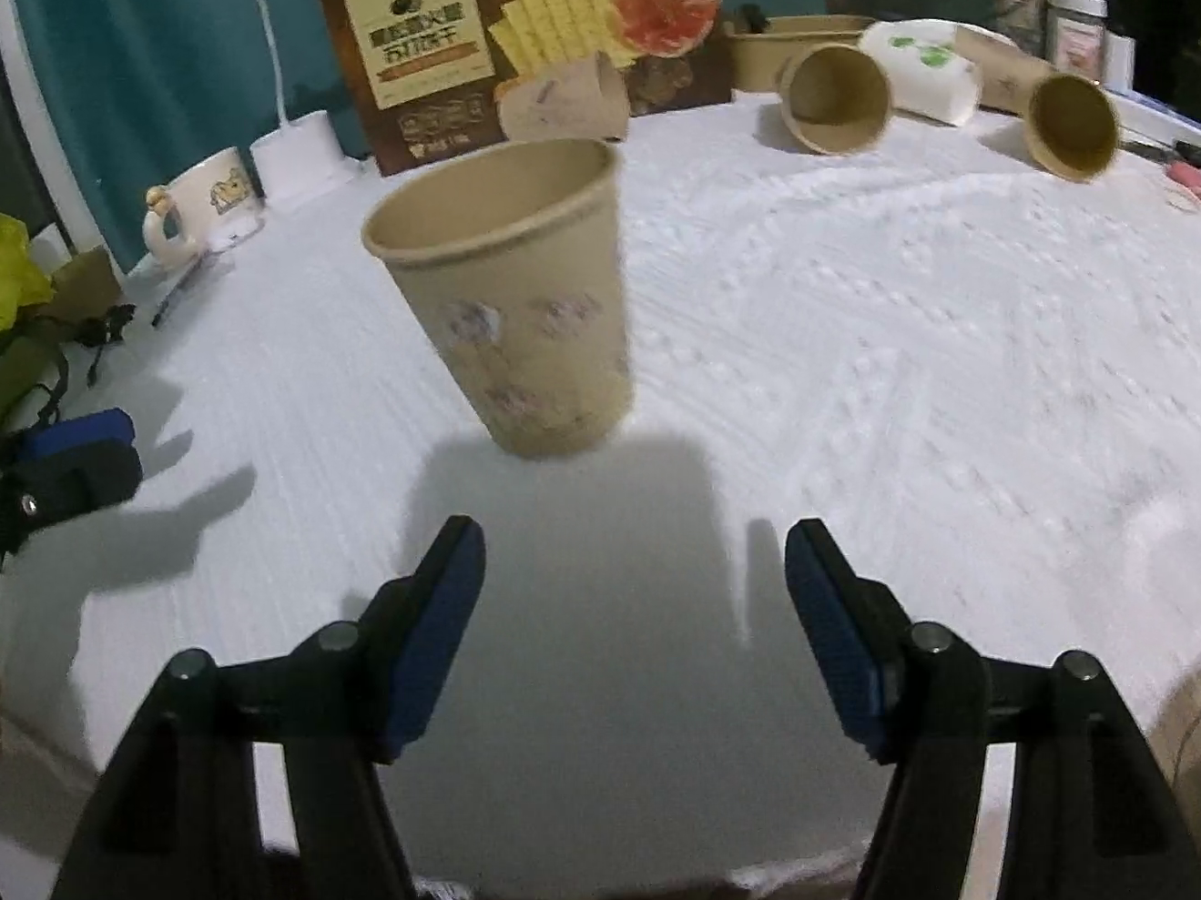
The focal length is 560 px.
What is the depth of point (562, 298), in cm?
13.7
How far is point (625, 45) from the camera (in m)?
0.397
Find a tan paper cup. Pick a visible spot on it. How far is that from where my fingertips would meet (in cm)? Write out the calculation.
Where the fingertips would meet: at (636, 533), depth: about 12.9 cm
Tan paper cup: at (498, 247), depth: about 11.9 cm
Forward = object depth - fingertip depth = 11.9 - 12.9 = -1.0 cm
Right of the fingertips: about -3.1 cm
Down from the fingertips: about -6.6 cm
Total distance = sqrt(forward^2 + right^2 + down^2) = sqrt((-1.0)^2 + (-3.1)^2 + (-6.6)^2) = 7.4 cm
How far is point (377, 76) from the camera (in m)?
0.396
